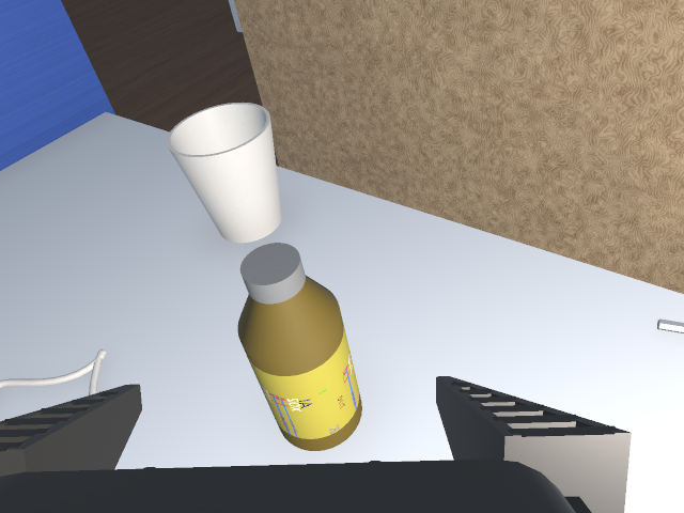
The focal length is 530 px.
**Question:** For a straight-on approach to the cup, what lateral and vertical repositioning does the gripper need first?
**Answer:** Left by 6.2 centimeters / up by 4.9 centimeters.

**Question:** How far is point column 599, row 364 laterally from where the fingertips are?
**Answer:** Right by 18.5 centimeters.

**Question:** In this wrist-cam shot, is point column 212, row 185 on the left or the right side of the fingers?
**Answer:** Left.

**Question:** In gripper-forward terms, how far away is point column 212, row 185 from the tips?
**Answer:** 31.2 centimeters.

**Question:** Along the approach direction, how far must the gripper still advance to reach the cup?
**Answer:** 30.5 centimeters.

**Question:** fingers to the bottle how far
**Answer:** 12.7 centimeters.

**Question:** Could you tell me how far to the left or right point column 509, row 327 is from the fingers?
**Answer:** Right by 13.9 centimeters.

